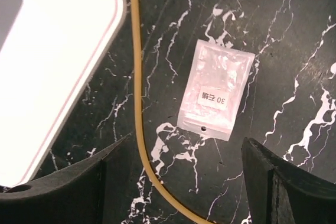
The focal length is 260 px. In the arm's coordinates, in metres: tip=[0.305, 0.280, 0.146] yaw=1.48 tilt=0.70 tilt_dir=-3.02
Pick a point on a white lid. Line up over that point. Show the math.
White lid: at (20, 57)
Spot straight below the gripper: (211, 106)
Gap right in the image ~ -0.207 m
Gap up in the image ~ 0.051 m
Image right, in the arm's axes = (cos(yaw), sin(yaw)) = (cos(1.48), sin(1.48)) = (0.091, 0.996)
Image up, in the arm's axes = (-sin(yaw), cos(yaw)) = (-0.996, 0.091)
Move = gap right * image right + gap up * image up = -0.207 * (0.091, 0.996) + 0.051 * (-0.996, 0.091) = (-0.070, -0.202) m
New position = tip + move = (0.305, 0.280) + (-0.070, -0.202) = (0.235, 0.078) m
Distance to move = sqrt((-0.070)**2 + (-0.202)**2) = 0.214 m
Lined up already (within 0.02 m)? 0.214 >= 0.02, so no
